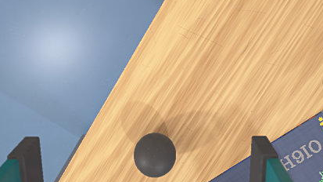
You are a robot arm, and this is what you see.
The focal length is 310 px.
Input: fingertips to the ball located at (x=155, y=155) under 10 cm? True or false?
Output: False
